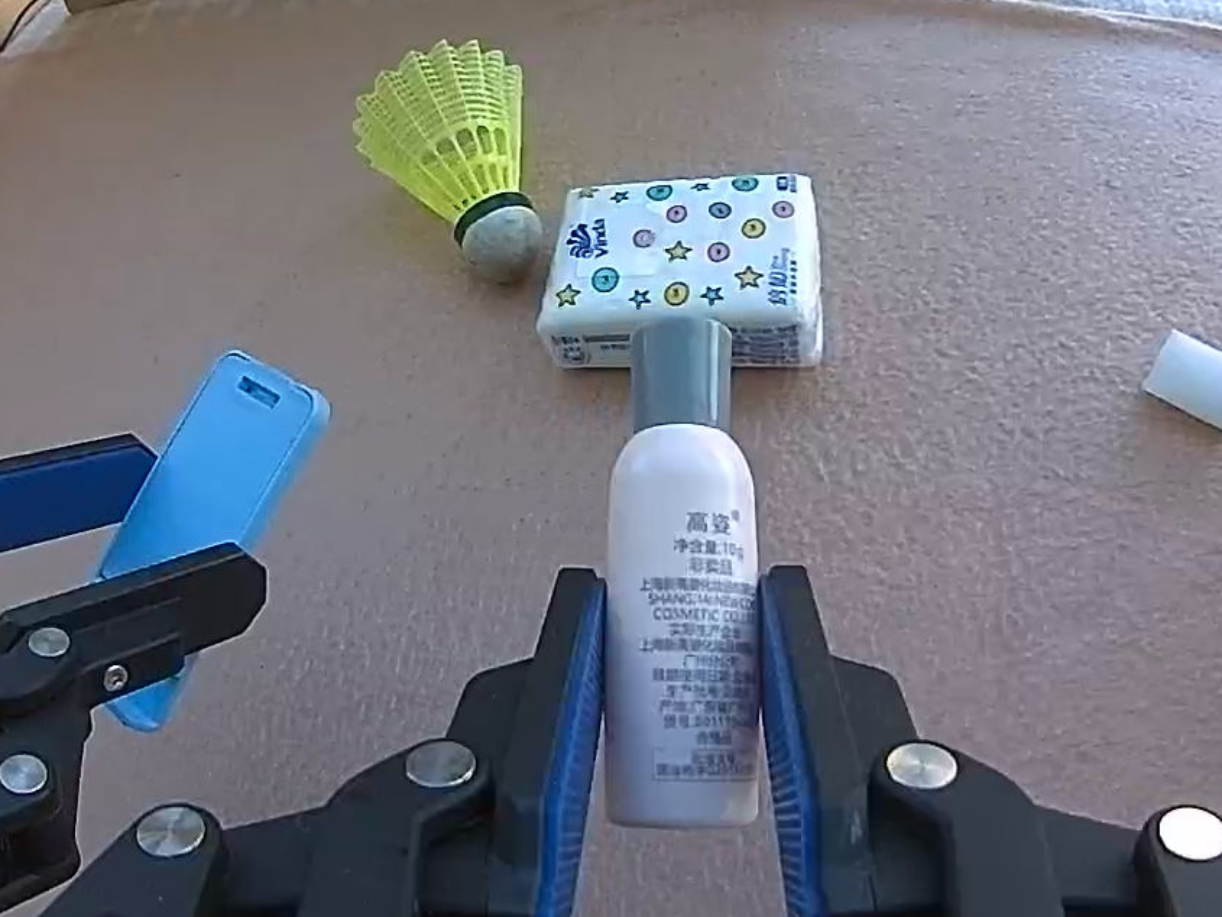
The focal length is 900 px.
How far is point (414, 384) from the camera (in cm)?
27.2
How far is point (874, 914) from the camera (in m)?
0.061
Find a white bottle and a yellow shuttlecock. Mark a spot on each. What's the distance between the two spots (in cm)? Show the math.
White bottle: at (686, 657), depth ≈ 10.5 cm
Yellow shuttlecock: at (437, 120), depth ≈ 27.7 cm
Offset in the image plane ≈ 14.0 cm
Depth offset = 27.7 - 10.5 = 17.2 cm
Total distance = √(offset in the image plane² + depth offset²) = √(14.0² + 17.2²) = 22.2 cm
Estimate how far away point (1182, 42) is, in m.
0.302
